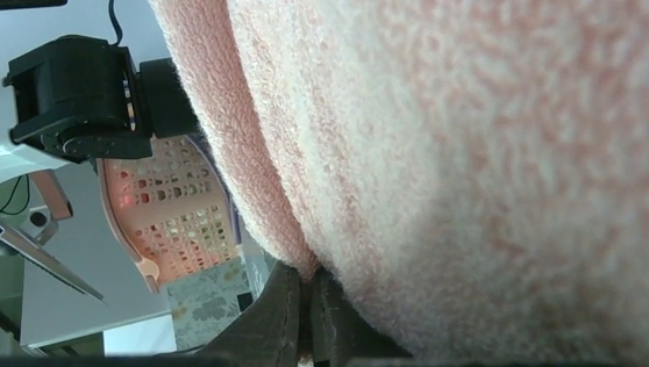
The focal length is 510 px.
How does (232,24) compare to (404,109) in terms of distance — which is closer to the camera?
(404,109)

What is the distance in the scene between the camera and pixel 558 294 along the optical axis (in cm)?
6.7

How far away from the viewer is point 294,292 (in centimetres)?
11.0

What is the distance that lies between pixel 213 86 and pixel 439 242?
0.075 m

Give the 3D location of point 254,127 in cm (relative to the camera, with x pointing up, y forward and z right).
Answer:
(1.5, 13.3, -1.9)

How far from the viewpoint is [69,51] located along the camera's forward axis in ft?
1.183

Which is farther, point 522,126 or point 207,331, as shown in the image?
point 207,331

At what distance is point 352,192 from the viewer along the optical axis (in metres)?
0.105

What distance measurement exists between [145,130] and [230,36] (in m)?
0.283

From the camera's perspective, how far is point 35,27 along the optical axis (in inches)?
25.19

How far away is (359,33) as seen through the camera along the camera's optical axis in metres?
0.086

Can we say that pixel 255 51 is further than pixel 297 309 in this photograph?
Yes

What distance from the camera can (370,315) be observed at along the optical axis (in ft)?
0.361

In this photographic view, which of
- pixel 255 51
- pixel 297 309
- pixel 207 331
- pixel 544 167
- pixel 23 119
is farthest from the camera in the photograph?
pixel 207 331

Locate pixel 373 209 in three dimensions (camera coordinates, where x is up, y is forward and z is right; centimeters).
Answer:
(-0.5, 9.9, 1.0)

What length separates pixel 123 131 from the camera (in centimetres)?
37.3

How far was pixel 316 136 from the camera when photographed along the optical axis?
4.41 inches

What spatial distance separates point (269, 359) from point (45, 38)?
718 millimetres

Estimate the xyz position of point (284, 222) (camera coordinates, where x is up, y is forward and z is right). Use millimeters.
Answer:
(-11, 135, -11)

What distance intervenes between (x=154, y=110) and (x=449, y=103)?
1.151ft

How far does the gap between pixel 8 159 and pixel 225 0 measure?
33.3 centimetres

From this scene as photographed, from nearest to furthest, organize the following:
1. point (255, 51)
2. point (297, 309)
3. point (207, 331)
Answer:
point (297, 309) < point (255, 51) < point (207, 331)
